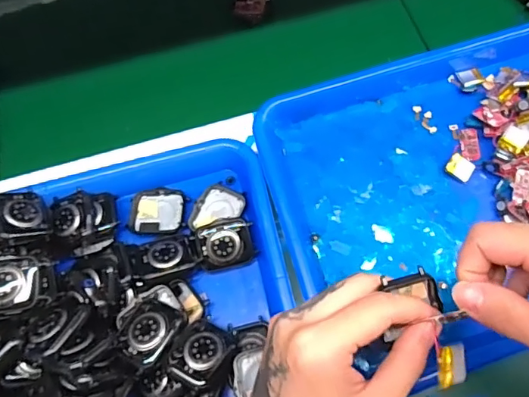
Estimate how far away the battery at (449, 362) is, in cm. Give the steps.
Endpoints: (437, 341), (440, 388)
Physical size ≈ 2.5 cm
Size in pixels = √((440 - 437)² + (388 - 341)²) = 47 px
Focal length ≈ 470 px
Distance = focal length · physical size / size in pixels = 470 · 2.5 / 47 = 25.0 cm
